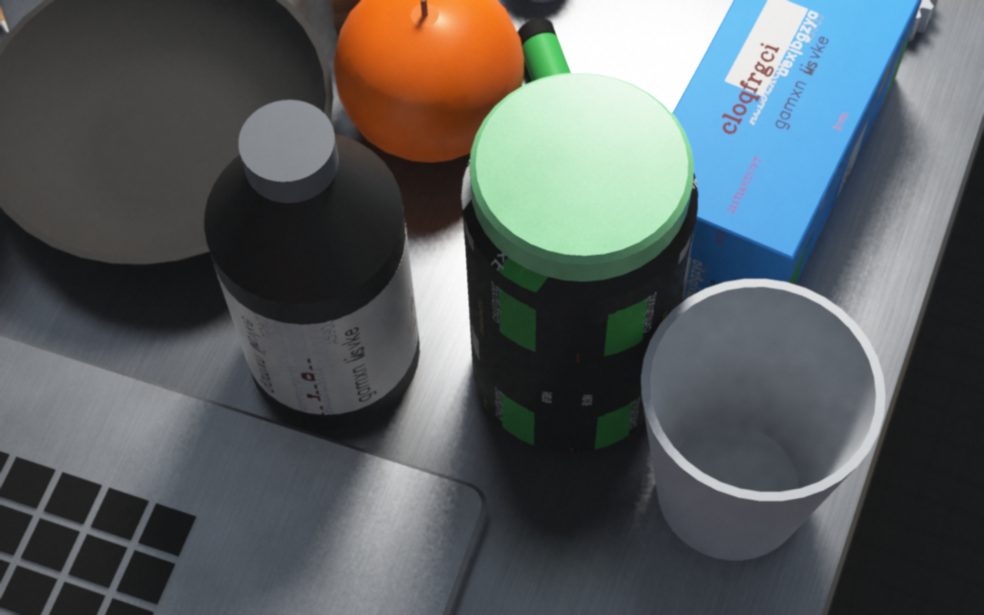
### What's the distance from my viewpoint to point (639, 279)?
Approximately 53.3 cm

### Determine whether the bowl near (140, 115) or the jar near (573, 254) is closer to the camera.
The jar

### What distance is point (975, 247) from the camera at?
Approximately 162.3 cm

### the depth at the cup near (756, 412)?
Approximately 64.0 cm

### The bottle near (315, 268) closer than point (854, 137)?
Yes

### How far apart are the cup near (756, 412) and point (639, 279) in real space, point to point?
Approximately 12.8 cm

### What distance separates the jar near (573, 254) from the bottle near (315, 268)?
Approximately 9.1 cm

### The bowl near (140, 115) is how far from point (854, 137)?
Approximately 29.3 cm

